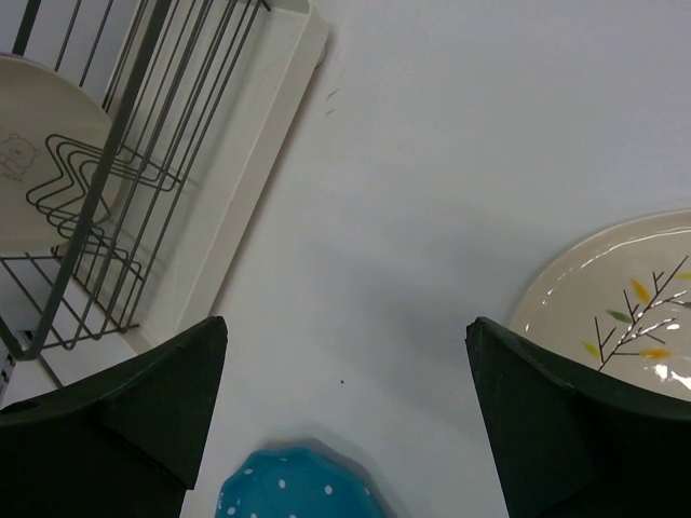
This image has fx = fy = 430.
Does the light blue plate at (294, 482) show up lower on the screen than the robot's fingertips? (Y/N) Y.
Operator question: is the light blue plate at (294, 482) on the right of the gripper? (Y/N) N.
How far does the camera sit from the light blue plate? Approx. 35.8 cm.
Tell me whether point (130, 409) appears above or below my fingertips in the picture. Below.
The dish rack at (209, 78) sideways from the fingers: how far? 14.8 cm left.
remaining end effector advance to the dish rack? Approx. 36.8 cm.
